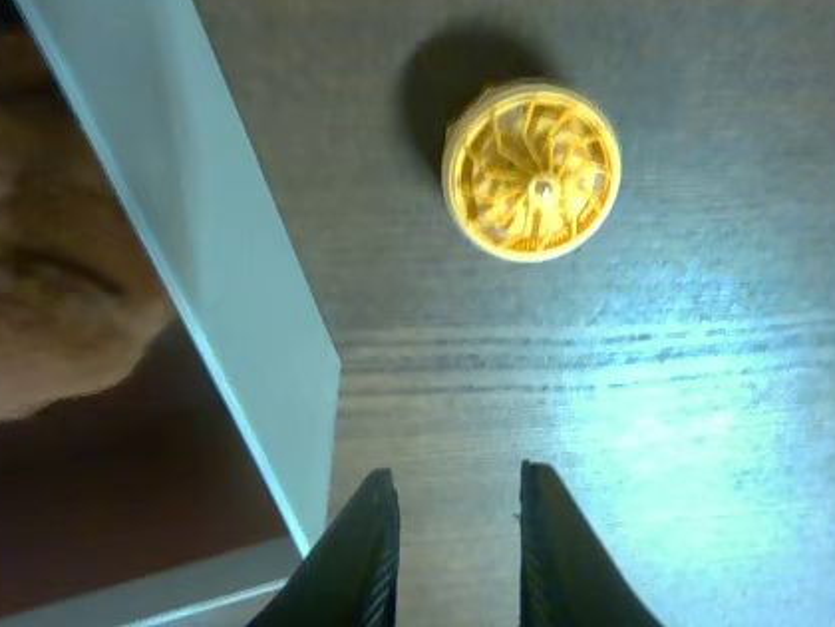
What distance is the yellow toothed wheel-like toy from the robot's fingertips?
=> The fingertips are 11.5 centimetres from the yellow toothed wheel-like toy.
